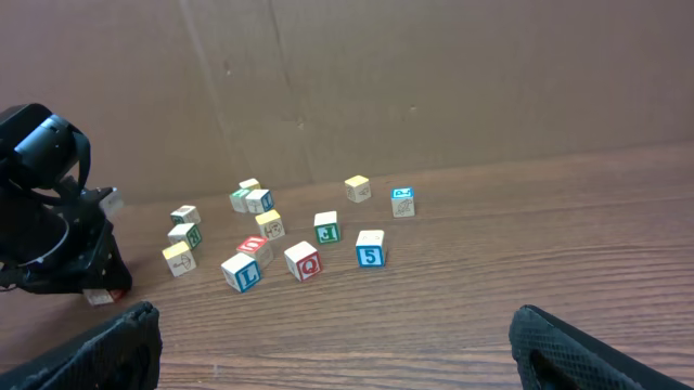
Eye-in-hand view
TCP advance needed to reach the blue-marked cube at (372,249): 26 centimeters
remaining stroke from the fingertips to the acorn-marked cube at (301,256): 26 centimeters
L/R of the acorn-marked cube at (301,256) w.r.t. gripper: left
the yellow-faced cube at (358,185) lateral offset from the jaws: 2 centimeters right
